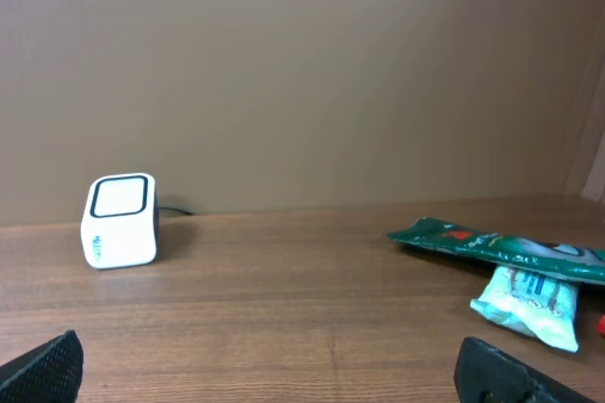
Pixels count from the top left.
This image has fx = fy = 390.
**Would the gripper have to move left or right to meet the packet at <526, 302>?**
The packet at <526, 302>? right.

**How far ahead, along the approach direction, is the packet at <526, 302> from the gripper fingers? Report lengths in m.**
The packet at <526, 302>: 0.221 m.

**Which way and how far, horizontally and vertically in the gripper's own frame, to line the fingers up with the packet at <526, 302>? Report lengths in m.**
You'd move 0.238 m right and 0.152 m down.

